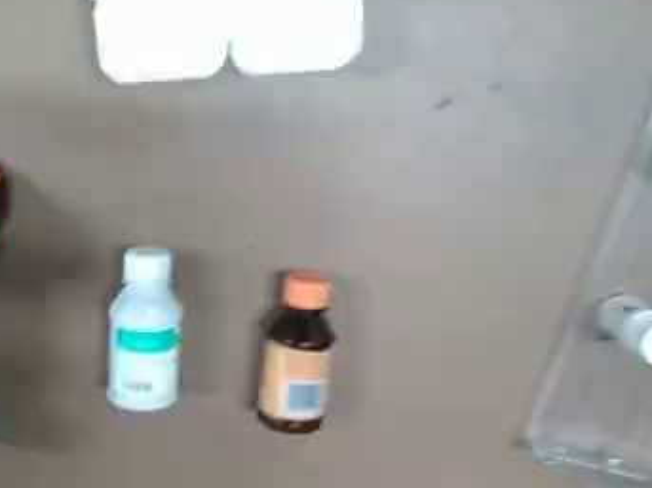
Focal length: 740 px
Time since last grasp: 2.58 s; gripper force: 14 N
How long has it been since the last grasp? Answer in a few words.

2.58 seconds

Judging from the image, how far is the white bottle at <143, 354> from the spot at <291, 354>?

9.1cm

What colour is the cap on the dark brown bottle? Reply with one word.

Orange

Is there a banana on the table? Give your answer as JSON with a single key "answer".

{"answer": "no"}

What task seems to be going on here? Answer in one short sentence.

Small bottles seem to be getting sorted or placed into a clear container.

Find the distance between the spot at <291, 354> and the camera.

45.1cm

